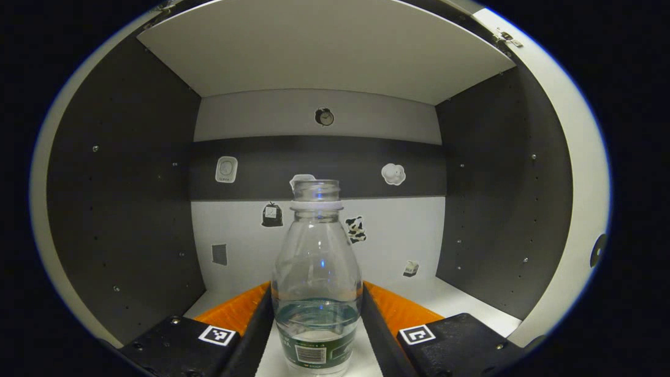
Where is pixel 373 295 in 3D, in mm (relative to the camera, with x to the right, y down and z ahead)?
(28, 82, 114)

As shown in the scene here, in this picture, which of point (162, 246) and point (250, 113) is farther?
point (250, 113)

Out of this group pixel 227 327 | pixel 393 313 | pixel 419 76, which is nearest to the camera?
pixel 227 327

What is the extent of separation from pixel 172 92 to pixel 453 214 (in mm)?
547

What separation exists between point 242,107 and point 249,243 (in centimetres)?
26.4

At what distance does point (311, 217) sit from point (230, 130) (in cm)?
26.8

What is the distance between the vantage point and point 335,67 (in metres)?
0.253

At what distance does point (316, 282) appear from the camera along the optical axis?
0.100 m

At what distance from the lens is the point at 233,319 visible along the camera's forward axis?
0.240 feet

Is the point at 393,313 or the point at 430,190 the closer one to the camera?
the point at 393,313

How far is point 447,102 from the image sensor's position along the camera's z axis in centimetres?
33.0

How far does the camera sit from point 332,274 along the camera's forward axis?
0.338 feet

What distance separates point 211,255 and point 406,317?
31.8 cm

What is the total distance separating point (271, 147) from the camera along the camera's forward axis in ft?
0.967

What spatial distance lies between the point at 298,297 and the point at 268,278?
0.784 feet

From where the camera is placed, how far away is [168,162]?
0.201 meters

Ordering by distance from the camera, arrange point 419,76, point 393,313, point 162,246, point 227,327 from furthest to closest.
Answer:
point 419,76 → point 162,246 → point 393,313 → point 227,327

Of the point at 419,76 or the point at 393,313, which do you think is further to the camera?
the point at 419,76

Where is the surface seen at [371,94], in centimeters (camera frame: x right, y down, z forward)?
(7.4, -20.9, 33.8)

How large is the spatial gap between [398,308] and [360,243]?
23.2 centimetres

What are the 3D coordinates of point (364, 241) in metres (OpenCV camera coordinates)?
(0.052, 0.103, 0.326)

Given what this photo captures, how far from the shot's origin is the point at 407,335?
2.38 inches

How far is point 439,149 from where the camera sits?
1.186ft
